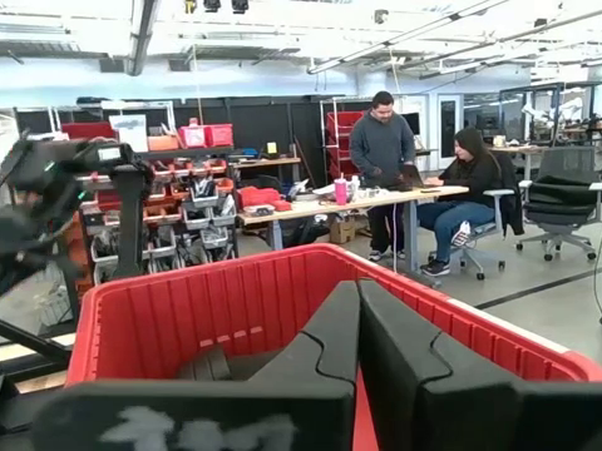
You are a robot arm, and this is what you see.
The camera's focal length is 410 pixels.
is the spot at pixel <307, 138> closer than 1000cm to the camera yes
Would you say the spot at pixel <516, 360> sits under 70cm away from the camera? yes
I wonder if the spot at pixel <205, 252> is further away from the camera than the spot at pixel <568, 89>. no
the depth at the spot at pixel <565, 186>, in centimetres? Leave out the unit. 345
Distance of the spot at pixel <28, 174> from the lens, in centimetres? Leave out the unit. 57
